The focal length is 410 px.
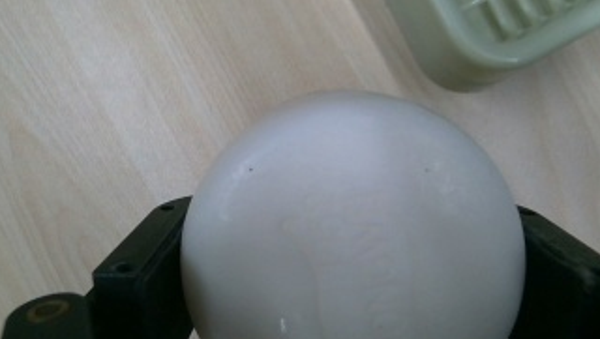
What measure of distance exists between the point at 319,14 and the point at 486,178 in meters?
0.11

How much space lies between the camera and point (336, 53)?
0.517ft

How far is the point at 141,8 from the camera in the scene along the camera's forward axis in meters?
0.16

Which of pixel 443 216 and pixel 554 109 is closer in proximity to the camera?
pixel 443 216

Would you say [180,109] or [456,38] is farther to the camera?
[180,109]

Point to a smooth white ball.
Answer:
[353, 255]

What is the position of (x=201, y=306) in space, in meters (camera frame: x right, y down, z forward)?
(-0.018, 0.025, 0.074)

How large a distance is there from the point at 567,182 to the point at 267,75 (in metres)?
0.12

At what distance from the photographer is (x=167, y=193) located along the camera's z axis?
0.534 ft

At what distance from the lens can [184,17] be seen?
159 millimetres

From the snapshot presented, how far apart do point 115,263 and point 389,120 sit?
52 mm

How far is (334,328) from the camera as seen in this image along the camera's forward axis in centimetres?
6.7

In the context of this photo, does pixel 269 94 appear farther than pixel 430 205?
Yes

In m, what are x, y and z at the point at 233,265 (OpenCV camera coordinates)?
(-0.011, 0.016, 0.069)

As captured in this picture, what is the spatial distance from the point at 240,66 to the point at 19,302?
0.440 ft

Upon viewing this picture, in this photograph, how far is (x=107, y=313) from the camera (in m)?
0.07

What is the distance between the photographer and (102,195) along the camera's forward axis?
0.16 metres

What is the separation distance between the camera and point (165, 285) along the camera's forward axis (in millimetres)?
73
